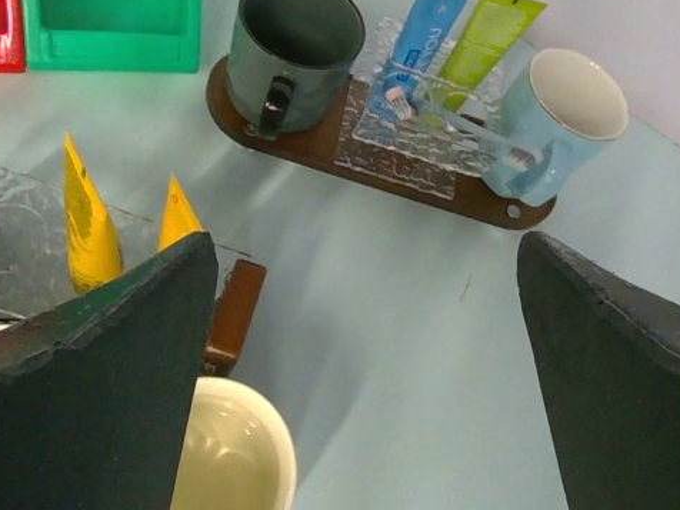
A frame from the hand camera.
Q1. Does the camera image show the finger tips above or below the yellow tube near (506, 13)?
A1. below

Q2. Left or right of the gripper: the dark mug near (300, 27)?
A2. left

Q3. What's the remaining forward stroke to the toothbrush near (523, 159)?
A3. about 20.0 centimetres

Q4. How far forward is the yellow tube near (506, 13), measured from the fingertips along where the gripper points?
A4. about 25.9 centimetres

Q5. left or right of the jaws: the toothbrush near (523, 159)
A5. right

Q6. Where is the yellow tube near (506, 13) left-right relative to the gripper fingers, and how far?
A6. right: 9.4 centimetres

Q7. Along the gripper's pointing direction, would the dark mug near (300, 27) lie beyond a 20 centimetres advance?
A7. yes

